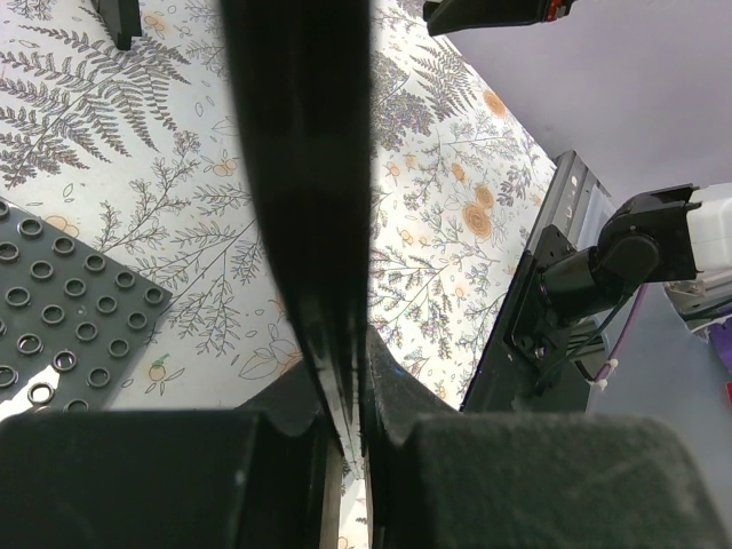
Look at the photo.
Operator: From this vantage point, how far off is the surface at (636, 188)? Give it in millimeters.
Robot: 642 millimeters
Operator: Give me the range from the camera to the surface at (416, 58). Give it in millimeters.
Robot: 510 millimeters
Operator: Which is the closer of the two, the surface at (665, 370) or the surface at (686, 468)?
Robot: the surface at (686, 468)
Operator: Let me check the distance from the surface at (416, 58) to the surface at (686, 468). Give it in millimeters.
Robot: 548 millimeters
